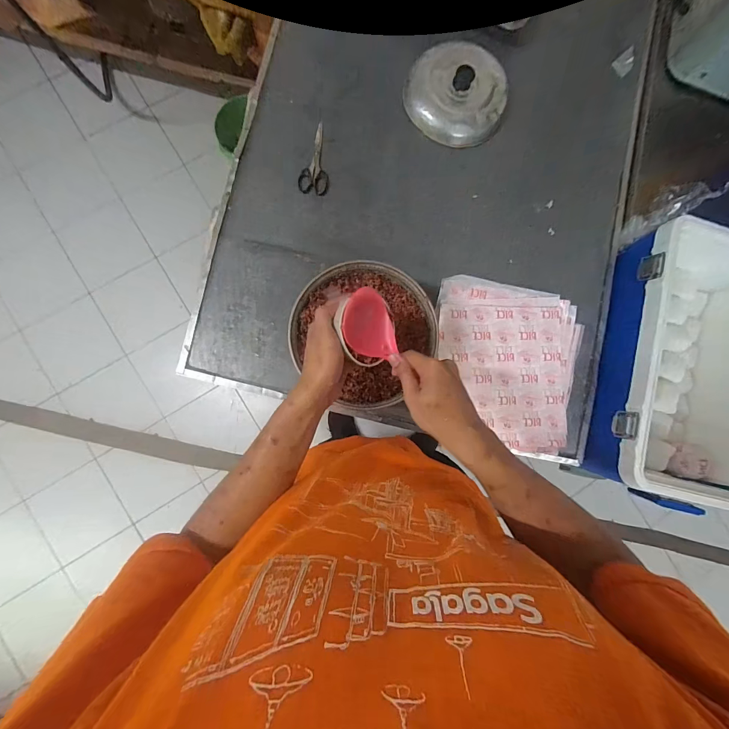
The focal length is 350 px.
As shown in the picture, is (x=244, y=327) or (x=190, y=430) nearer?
(x=244, y=327)

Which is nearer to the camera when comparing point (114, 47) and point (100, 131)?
point (114, 47)

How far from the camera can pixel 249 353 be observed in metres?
0.656

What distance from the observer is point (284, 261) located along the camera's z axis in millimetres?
664

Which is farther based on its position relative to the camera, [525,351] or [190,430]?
[190,430]

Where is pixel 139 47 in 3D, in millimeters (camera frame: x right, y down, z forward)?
(-806, -1135, 1235)

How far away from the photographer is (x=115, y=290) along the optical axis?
54.15 inches

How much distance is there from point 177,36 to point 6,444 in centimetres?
164.5

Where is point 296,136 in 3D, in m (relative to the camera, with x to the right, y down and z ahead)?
(-0.134, -0.450, 0.681)

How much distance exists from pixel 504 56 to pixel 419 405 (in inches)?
31.24

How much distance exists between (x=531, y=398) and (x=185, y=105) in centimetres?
177.6

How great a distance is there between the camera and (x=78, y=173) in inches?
56.80

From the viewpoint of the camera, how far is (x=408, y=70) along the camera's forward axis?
27.13 inches

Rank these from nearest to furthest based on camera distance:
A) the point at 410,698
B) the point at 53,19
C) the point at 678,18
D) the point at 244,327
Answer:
the point at 410,698, the point at 244,327, the point at 678,18, the point at 53,19

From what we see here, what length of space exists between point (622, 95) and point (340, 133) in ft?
2.005

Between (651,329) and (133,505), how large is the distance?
1780mm

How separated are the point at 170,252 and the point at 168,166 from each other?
0.341m

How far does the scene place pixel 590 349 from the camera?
69.0 centimetres

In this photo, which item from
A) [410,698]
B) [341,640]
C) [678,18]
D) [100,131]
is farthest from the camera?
[100,131]

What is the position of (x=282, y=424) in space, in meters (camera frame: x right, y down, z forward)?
(-0.092, 0.067, 0.385)

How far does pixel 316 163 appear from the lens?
2.239 feet

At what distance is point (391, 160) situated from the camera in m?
0.691

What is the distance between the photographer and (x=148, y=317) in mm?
1388
